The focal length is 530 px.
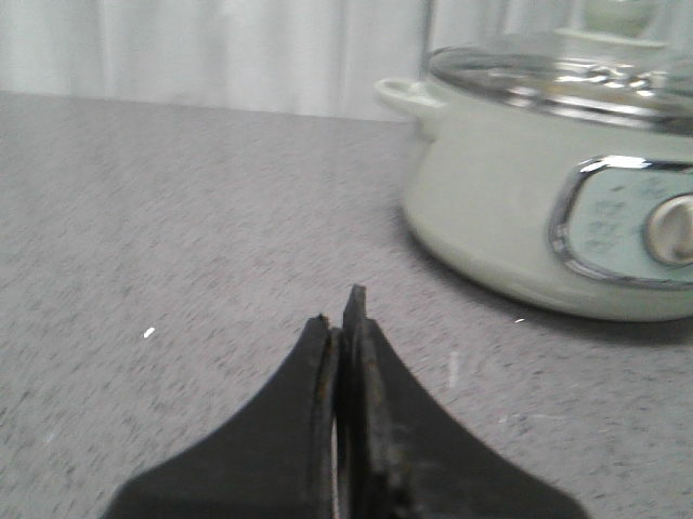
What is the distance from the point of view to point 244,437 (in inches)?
2.78

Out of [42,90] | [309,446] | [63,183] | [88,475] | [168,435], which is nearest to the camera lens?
[309,446]

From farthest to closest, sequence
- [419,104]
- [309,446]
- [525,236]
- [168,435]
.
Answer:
[419,104] → [525,236] → [168,435] → [309,446]

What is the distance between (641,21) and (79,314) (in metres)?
0.39

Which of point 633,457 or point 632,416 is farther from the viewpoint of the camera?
point 632,416

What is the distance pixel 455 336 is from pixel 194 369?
0.15 m

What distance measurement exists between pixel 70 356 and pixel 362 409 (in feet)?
0.77

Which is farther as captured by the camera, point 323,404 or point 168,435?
point 168,435

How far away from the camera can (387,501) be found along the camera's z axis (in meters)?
0.06

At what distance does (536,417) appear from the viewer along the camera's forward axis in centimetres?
26.4

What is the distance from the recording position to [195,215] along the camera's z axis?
433 mm

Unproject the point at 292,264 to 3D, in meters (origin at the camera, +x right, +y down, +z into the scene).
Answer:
(-0.039, 0.020, 0.377)

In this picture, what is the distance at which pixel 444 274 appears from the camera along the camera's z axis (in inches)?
15.12

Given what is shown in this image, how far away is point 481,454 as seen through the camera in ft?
0.22

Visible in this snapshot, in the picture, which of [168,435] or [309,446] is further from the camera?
[168,435]

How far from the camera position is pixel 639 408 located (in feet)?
0.91

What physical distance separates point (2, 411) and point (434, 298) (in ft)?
0.80

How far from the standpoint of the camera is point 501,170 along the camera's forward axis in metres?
0.31

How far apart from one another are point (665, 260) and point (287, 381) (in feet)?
0.88

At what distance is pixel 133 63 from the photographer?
702mm

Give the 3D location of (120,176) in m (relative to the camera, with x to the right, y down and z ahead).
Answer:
(-0.208, -0.054, 0.490)

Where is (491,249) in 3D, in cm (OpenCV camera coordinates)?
(8.9, 0.8, 32.8)

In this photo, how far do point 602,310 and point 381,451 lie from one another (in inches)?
11.43
